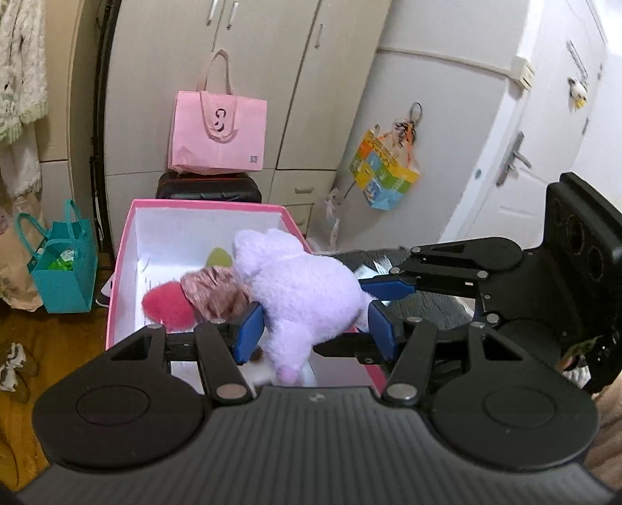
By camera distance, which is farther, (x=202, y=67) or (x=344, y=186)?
(x=344, y=186)

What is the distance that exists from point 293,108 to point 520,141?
2.875 ft

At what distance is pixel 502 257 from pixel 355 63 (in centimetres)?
118.7

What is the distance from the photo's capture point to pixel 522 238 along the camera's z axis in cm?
126.3

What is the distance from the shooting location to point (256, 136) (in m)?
0.931

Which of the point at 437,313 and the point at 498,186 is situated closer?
the point at 437,313

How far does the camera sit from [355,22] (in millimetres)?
943

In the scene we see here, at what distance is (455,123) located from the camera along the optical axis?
2.771ft

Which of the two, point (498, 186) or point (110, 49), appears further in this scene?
point (498, 186)

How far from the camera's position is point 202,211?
0.346 m

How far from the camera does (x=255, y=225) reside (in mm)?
387

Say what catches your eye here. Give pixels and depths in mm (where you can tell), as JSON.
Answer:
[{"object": "black suitcase", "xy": [206, 187], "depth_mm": 885}, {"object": "red plush", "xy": [167, 305], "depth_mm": 284}, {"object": "dark mesh tabletop", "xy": [420, 303]}, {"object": "white door", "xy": [517, 163], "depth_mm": 876}, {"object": "pink tote bag", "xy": [218, 134], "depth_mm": 862}, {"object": "teal bag", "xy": [64, 272]}]

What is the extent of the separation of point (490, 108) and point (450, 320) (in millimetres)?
687

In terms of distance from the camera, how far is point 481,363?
6.6 centimetres

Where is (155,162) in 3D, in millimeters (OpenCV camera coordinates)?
(-566, -279, 900)

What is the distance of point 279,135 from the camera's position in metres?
1.118

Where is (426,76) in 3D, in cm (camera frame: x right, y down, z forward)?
(42.5, -62.5, 92.2)

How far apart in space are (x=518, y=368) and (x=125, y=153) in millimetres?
1085
